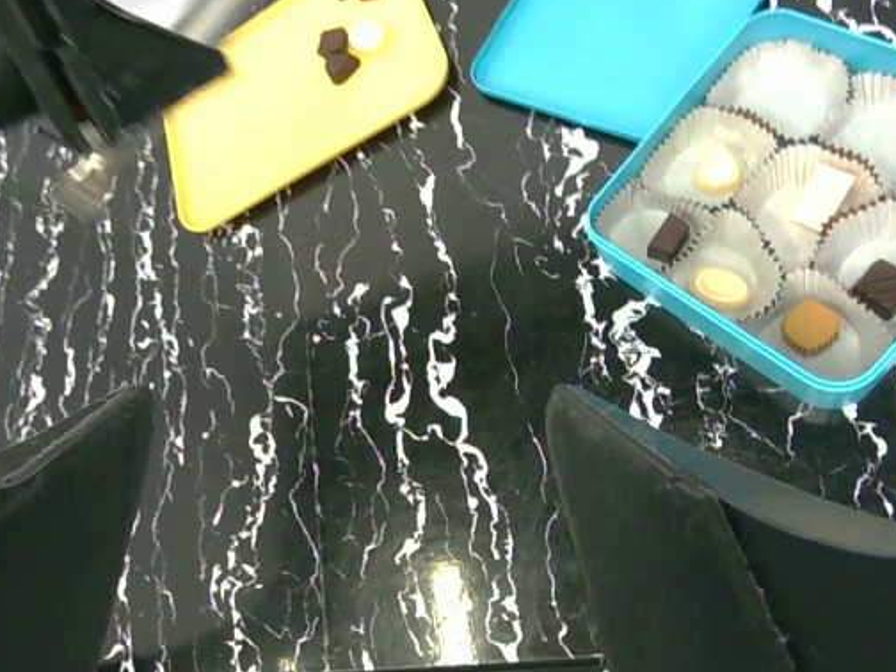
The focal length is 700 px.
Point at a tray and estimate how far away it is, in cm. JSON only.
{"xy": [271, 121], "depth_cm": 70.3}
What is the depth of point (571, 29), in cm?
56.5
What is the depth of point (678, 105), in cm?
45.1
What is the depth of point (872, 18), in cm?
45.5
